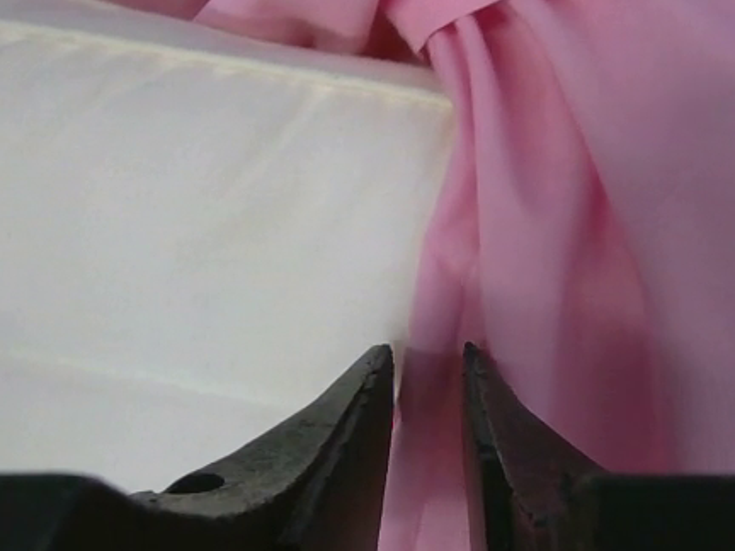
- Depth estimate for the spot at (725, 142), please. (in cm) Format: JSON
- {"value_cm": 14.3}
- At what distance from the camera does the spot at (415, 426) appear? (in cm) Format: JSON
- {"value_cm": 15.4}
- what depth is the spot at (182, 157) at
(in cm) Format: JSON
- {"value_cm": 16.8}
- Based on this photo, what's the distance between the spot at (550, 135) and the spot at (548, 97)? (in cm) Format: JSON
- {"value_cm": 0.9}
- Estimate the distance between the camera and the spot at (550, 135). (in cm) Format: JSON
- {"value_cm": 15.1}
